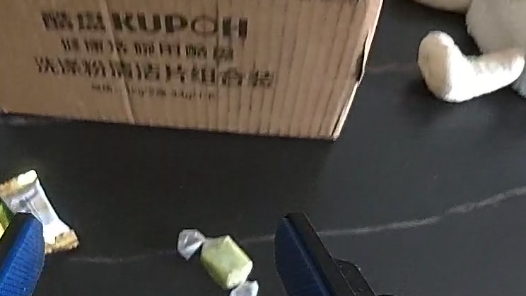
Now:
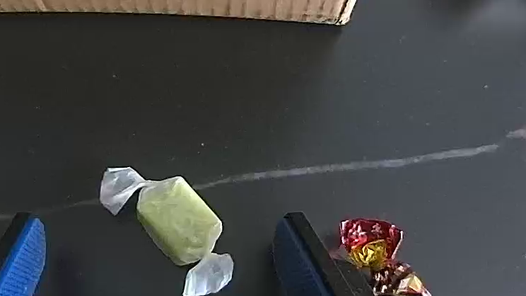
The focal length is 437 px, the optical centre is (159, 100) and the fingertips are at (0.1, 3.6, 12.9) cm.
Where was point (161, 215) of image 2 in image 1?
[215, 258]
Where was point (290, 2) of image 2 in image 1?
[299, 126]
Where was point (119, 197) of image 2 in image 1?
[190, 248]
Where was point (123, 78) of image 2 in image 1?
[189, 173]
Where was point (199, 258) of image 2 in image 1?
[237, 284]
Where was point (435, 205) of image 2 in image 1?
[390, 258]
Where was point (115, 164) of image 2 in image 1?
[187, 227]
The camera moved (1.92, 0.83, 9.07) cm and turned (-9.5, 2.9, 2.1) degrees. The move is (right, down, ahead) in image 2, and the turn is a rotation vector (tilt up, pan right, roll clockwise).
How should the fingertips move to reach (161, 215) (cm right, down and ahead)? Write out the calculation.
Same point in image 1: (215, 258)
Lens distortion: too large to triangulate
Depth: about 12.5 cm
Right of the camera = (x - centre x) * depth / focal length = (161 - 159) * 12.5 / 437 = 0.1 cm
Down from the camera = (y - centre y) * depth / focal length = (215 - 100) * 12.5 / 437 = 3.3 cm
From the fingertips = (right, down, depth) - fingertips = (0.1, 3.3, 12.5) - (0.1, 3.6, 12.9) = (0.0, -0.3, -0.4) cm
Would closing now pinch that exact spot? yes
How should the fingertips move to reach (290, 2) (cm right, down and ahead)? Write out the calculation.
Same point in image 1: (299, 126)
Lens distortion: too large to triangulate
Depth: about 16.0 cm
Right of the camera: about 5.1 cm
Down from the camera: about -3.8 cm
From the fingertips = (right, down, depth) - fingertips = (5.1, -3.8, 16.0) - (0.1, 3.6, 12.9) = (5.0, -7.4, 3.1) cm
Would closing now pinch that exact spot? no
